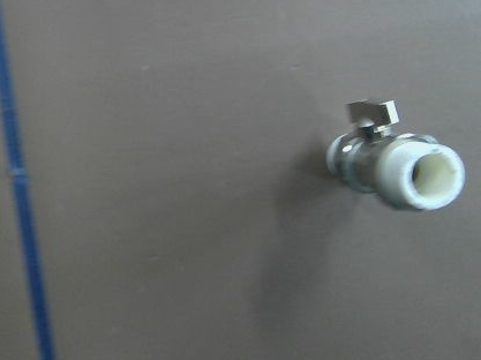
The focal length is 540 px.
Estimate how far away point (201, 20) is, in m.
0.357
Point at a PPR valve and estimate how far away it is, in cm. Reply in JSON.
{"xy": [414, 173], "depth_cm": 27.5}
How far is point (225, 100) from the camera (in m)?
0.358
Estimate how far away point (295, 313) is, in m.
0.362
